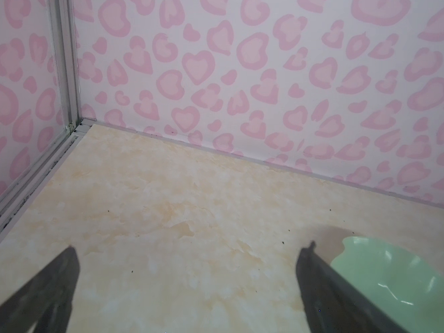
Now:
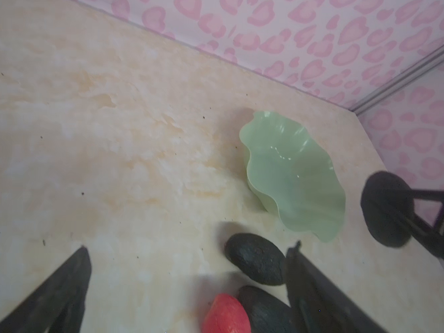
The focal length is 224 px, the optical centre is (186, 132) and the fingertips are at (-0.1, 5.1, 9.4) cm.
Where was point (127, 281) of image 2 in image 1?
out of view
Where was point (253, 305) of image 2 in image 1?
out of view
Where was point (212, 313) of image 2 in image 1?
out of view
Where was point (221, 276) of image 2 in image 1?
out of view
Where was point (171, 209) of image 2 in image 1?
out of view
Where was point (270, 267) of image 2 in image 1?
out of view
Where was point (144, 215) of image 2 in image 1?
out of view
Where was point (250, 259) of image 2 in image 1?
out of view
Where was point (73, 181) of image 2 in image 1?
[156, 323]
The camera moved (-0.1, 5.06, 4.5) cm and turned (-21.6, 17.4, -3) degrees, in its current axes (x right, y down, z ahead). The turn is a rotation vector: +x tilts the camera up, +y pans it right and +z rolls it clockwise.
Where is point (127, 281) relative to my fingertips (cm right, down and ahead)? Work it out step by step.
In image 1: out of view, so can't triangulate
Estimated depth ≈ 25.5 cm
Right of the camera ≈ -6.7 cm
Down from the camera ≈ 15.9 cm
From the fingertips = (right, down, depth) - fingertips = (-6.7, 15.9, 25.5) - (-0.1, 5.1, 9.4) = (-6.6, 10.8, 16.1) cm
Would the fingertips close on that exact spot? no
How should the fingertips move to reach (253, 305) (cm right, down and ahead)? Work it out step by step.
In image 1: out of view, so can't triangulate
Estimated depth ≈ 26.5 cm
Right of the camera ≈ 8.0 cm
Down from the camera ≈ 19.2 cm
From the fingertips = (right, down, depth) - fingertips = (8.0, 19.2, 26.5) - (-0.1, 5.1, 9.4) = (8.1, 14.1, 17.1) cm
Would the fingertips close on that exact spot? no
